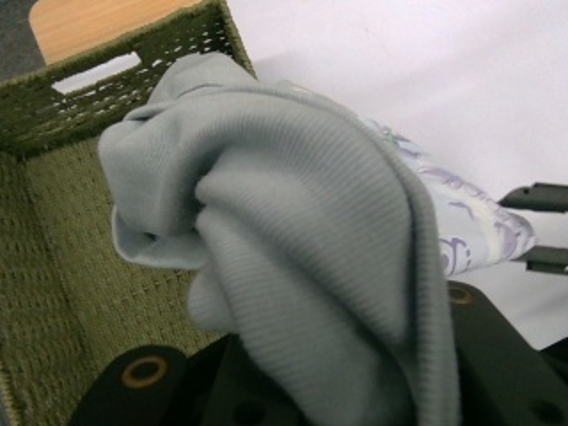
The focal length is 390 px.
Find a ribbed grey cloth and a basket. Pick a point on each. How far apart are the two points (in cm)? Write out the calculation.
Ribbed grey cloth: pixel (265, 194), depth ≈ 6.8 cm
Basket: pixel (45, 306), depth ≈ 34.4 cm
Offset across the image ≈ 24.2 cm
Depth offset = 34.4 − 6.8 = 27.6 cm
Total distance = √(offset across the image² + depth offset²) = √(24.2² + 27.6²) = 36.7 cm
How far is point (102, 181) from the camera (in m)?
0.399
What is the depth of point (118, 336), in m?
0.383
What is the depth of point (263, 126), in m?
0.070
